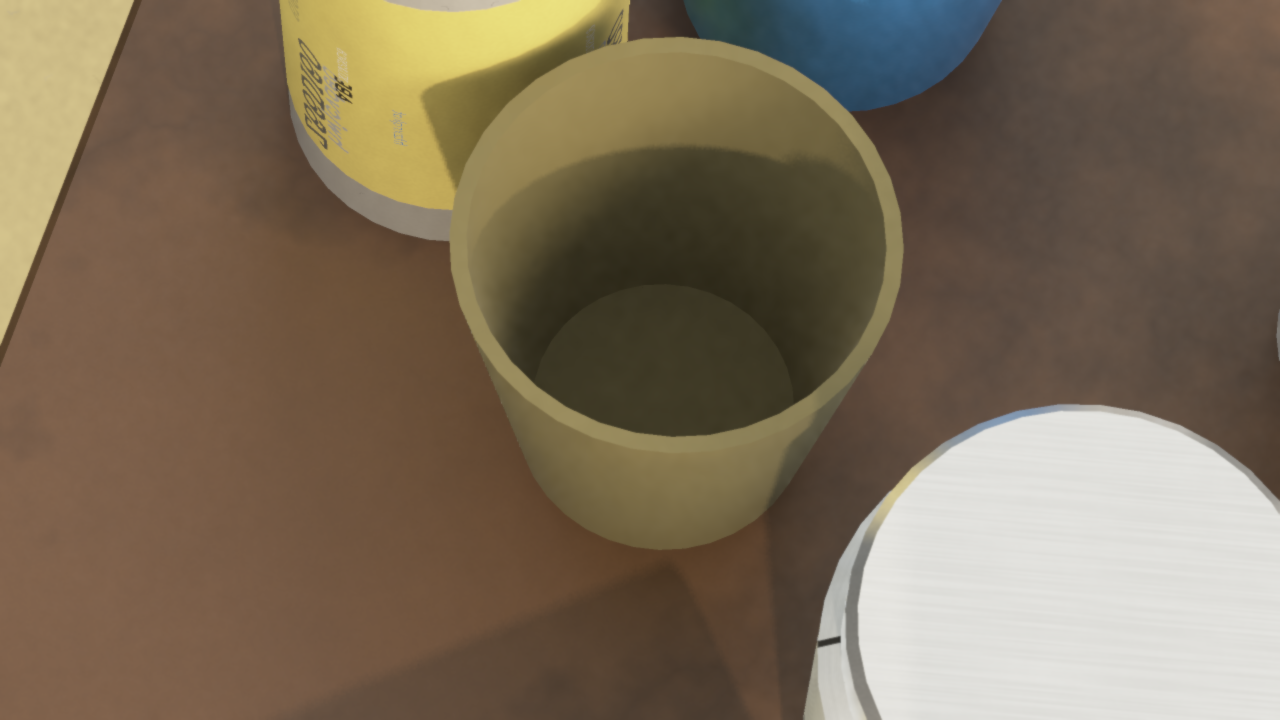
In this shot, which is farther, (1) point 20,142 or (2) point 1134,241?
(1) point 20,142

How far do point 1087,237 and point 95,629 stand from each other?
0.205 meters

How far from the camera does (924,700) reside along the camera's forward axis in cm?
79.9

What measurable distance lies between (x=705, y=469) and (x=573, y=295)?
8.2 centimetres

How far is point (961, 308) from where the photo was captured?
938 mm

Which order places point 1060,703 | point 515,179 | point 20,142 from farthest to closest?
point 20,142 > point 515,179 > point 1060,703

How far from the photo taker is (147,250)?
0.939 metres

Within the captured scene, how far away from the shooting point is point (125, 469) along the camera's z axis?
92.1 cm

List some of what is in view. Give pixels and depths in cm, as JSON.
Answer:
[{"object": "cup", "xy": [673, 280], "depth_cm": 93.3}]

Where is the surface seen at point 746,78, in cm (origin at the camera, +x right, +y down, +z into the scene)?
(1.9, -5.0, 87.1)

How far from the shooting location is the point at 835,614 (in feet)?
2.700

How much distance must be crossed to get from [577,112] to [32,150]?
3.386ft

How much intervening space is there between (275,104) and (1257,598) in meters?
0.242

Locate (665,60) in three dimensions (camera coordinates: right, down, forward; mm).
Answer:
(5, -53, 870)

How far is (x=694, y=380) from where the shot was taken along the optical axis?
927 mm

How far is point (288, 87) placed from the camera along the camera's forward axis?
93.7 centimetres

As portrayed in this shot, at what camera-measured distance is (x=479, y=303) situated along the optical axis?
33.68 inches

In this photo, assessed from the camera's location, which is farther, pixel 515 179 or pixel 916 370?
pixel 916 370
